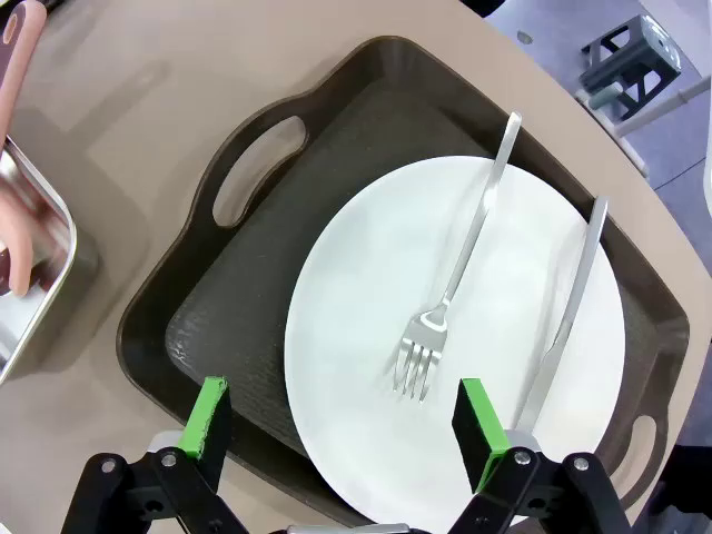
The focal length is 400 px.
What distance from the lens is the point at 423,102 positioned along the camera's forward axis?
0.919 feet

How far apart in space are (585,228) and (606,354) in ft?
0.322

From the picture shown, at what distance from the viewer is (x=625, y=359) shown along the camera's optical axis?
28.8 centimetres

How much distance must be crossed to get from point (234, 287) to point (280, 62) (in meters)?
0.165

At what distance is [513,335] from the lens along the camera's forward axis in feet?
0.842

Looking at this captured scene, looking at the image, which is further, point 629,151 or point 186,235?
point 629,151

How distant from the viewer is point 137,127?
0.237 m

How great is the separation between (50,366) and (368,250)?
8.83 inches

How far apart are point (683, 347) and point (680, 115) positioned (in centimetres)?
214.0

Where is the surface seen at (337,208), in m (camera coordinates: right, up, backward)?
(-0.012, 0.042, -0.257)

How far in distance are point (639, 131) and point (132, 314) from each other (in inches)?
78.55

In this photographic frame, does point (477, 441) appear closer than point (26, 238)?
Yes

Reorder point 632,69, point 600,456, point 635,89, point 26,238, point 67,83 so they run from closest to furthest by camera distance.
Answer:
point 26,238, point 67,83, point 600,456, point 632,69, point 635,89

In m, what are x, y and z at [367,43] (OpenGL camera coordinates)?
(0.008, 0.160, -0.251)

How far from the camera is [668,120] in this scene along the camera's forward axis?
1.522m

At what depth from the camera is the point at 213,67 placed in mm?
253

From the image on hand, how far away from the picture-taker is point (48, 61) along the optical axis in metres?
0.225

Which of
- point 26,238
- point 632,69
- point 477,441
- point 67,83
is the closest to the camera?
point 477,441

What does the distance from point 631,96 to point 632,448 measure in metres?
1.707

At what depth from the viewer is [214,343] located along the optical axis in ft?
0.750

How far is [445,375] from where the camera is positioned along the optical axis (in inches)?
9.63

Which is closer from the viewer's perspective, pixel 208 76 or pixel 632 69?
pixel 208 76

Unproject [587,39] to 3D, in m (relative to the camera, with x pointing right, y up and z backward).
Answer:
(1.123, 1.135, -1.496)
